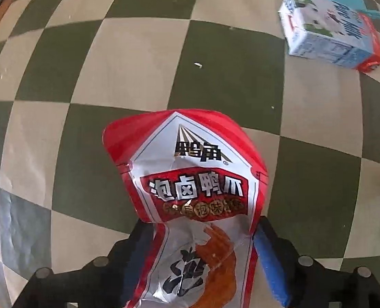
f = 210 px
Query: Looking at this photo, what's the depth of the green-and-cream checked tablecloth at (138,46) (centimetres)?
Result: roughly 14.5cm
Query: Of the spot at pixel (116,3) and the crumpled red-and-white foil snack pouch at (190,227), which lies nearer to the camera?
Result: the crumpled red-and-white foil snack pouch at (190,227)
Query: How far apart are the crumpled red-and-white foil snack pouch at (190,227) and the green-and-cream checked tablecloth at (138,46) in real space, point to point (centimetres)?
Result: roughly 13.5cm
Query: The spot at pixel (123,164) — depth (centimetres)?
Result: roughly 10.3cm
Query: Give me the direct distance from the spot at pixel (272,90) to the spot at pixel (66,152). Report lengths in centimetres.
Result: roughly 15.8cm
Query: Which of these is closer to the viewer: the spot at pixel (66,152) or the spot at pixel (197,252)?
Result: the spot at pixel (197,252)
Query: Need depth of the spot at pixel (311,132) from the camera. Report lengths in centimetres.
Result: roughly 13.3cm
